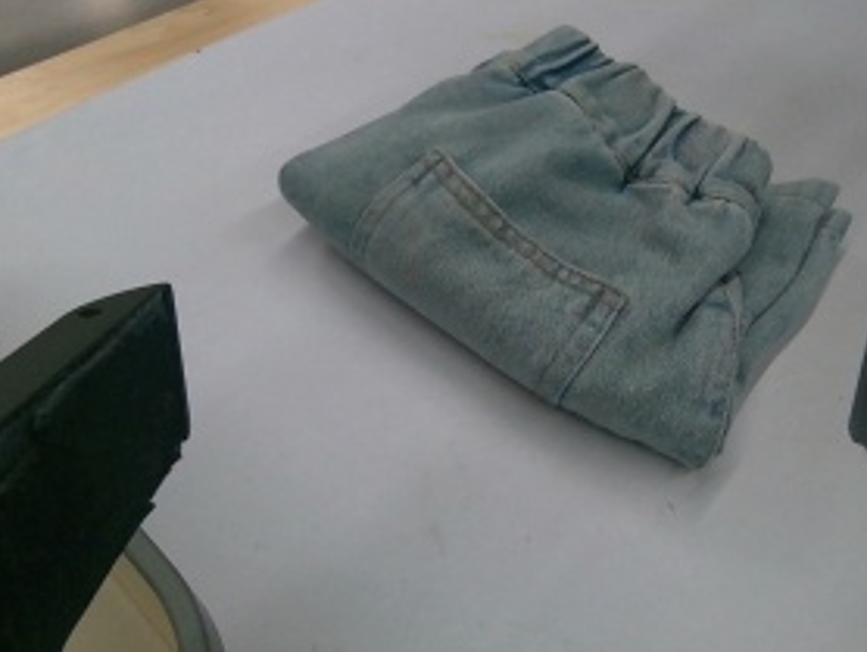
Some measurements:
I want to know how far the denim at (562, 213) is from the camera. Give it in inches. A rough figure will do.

10

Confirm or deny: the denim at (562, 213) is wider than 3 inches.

Yes

